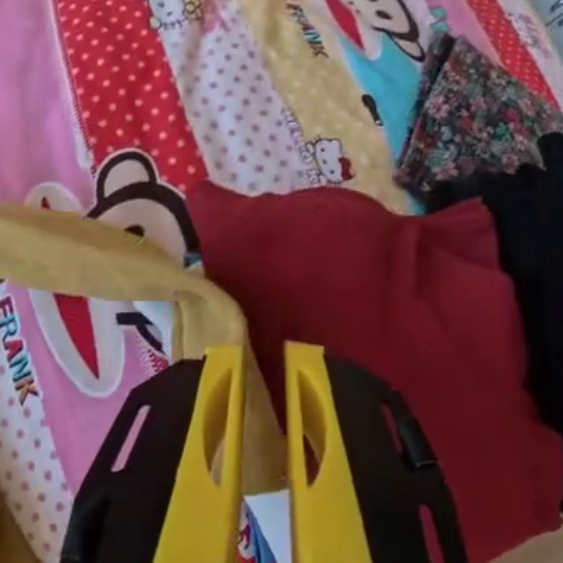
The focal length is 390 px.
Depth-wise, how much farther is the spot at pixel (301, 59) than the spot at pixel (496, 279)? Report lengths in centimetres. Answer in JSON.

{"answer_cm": 16.6}

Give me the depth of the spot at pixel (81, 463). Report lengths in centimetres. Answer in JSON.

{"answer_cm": 36.1}

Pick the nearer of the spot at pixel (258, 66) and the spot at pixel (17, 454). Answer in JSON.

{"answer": "spot at pixel (17, 454)"}

